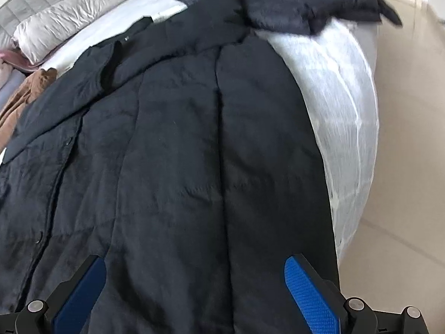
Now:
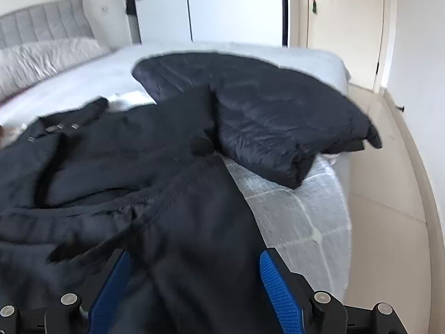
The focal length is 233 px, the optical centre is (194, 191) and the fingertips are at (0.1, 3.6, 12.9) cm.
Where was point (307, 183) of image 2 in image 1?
[322, 34]
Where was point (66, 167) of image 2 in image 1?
[125, 60]
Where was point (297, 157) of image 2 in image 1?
[308, 14]
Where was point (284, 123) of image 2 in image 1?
out of view
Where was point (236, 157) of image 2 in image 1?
[263, 25]
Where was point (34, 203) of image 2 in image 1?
[102, 88]
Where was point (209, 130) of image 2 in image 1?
[238, 10]
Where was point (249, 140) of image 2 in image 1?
[269, 10]
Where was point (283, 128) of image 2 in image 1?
out of view
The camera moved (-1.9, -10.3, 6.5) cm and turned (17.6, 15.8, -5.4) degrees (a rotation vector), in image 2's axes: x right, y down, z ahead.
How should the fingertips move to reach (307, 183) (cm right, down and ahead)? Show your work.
Match in image 1: (322, 34)
Lens distortion: too large to triangulate
Depth by eye ≈ 24.5 cm
Right of the camera ≈ 13.0 cm
Down from the camera ≈ -0.8 cm
Offset = (right, down, depth) - fingertips = (13.0, -0.8, 24.5) - (0.1, 3.6, 12.9) = (12.9, -4.4, 11.6) cm
Between the fingers? no
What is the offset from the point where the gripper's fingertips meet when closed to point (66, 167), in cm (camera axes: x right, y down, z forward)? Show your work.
Match in image 1: (125, 60)
Lens distortion: too large to triangulate
Depth by eye ≈ 30.2 cm
Right of the camera ≈ -18.7 cm
Down from the camera ≈ -3.4 cm
Offset = (right, down, depth) - fingertips = (-18.7, -3.4, 30.2) - (0.1, 3.6, 12.9) = (-18.8, -7.0, 17.3) cm
Between the fingers? no
